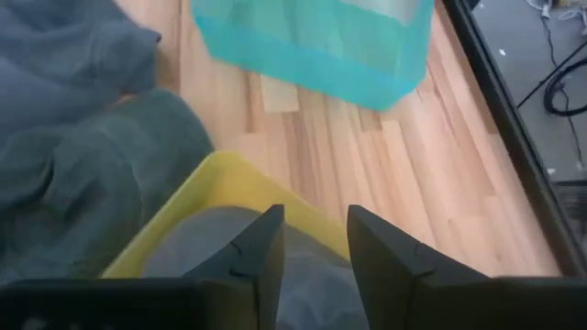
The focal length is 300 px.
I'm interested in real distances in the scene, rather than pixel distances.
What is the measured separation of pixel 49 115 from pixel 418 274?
333 millimetres

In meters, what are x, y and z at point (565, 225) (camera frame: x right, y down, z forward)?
(0.301, 0.065, 0.324)

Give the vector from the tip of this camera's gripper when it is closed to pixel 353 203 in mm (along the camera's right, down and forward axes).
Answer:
(54, 20, 204)

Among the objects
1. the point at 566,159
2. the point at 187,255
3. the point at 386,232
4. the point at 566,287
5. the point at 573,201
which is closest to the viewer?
the point at 566,287

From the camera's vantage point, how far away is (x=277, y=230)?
3.22 inches

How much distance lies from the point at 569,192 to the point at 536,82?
0.76 meters

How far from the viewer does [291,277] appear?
0.22 meters

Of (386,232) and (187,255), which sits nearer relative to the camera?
(386,232)

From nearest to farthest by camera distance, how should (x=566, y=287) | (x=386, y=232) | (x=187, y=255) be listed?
(x=566, y=287) < (x=386, y=232) < (x=187, y=255)

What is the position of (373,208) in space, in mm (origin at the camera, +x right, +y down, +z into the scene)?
(86, 44, 314)

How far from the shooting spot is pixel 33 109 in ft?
0.87

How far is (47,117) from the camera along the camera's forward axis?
0.27 meters

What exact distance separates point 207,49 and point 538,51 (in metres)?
2.12

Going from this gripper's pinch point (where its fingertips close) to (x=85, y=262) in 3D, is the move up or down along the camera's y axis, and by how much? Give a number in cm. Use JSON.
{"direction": "down", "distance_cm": 5.1}

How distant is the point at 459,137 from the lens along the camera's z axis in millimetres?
364

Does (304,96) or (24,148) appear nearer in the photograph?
(24,148)

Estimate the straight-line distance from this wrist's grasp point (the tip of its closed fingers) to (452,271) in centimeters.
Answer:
5.3

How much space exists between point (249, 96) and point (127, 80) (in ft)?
0.42

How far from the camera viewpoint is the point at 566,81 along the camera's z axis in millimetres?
1606

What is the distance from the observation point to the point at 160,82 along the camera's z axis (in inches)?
13.35

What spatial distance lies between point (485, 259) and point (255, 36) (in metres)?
0.34

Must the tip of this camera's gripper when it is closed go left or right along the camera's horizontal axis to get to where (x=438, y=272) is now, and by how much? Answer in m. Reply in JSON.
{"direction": "right", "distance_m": 0.020}

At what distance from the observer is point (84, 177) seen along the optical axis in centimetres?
23.3

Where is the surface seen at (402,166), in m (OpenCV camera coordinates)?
(0.125, 0.000, 0.337)

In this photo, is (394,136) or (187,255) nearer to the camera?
(187,255)

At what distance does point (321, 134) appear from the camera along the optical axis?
1.110 feet

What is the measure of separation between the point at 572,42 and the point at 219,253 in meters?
2.54
